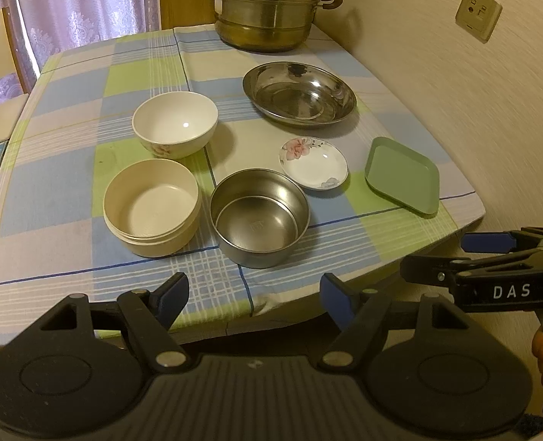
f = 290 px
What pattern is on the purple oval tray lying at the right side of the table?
The oval tray at the right side of the table is plain green, not purple, and has no visible pattern.

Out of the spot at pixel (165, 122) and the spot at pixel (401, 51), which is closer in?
the spot at pixel (165, 122)

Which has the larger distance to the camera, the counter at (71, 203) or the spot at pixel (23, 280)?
the counter at (71, 203)

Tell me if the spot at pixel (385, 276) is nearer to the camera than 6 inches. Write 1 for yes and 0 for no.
0

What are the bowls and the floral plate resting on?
A checked tablecloth

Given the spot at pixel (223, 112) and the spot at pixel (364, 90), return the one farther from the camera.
the spot at pixel (364, 90)

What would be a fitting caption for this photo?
Gripper facing bowls and dishes on a checked tablecloth

